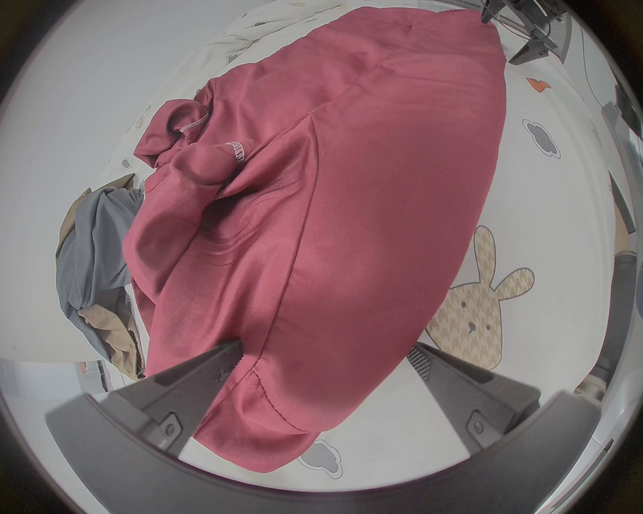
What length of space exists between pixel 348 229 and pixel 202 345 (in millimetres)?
101

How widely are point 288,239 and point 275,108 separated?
159 millimetres

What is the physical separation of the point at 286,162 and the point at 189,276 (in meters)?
0.09

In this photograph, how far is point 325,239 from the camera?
7.9 cm

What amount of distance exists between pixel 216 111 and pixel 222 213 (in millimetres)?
202

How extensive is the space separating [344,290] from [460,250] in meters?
0.06

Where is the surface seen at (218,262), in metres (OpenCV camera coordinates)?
(-0.060, 0.003, 0.092)

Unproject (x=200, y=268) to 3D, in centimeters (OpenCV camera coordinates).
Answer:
(-7.1, 0.6, 8.9)

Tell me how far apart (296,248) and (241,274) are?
1.31 inches

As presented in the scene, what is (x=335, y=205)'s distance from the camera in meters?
0.08

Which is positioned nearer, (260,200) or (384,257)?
(384,257)

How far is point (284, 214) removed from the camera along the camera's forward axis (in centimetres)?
8.6

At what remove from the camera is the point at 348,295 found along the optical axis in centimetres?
7.5

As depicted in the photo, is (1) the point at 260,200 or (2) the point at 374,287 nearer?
(2) the point at 374,287

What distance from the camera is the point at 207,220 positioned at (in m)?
0.10

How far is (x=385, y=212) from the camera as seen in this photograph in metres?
0.08

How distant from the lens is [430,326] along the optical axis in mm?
82

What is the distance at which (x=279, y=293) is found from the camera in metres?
0.08

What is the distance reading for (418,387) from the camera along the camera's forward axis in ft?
0.26

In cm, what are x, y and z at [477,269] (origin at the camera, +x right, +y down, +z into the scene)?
(9.2, 0.7, 8.0)
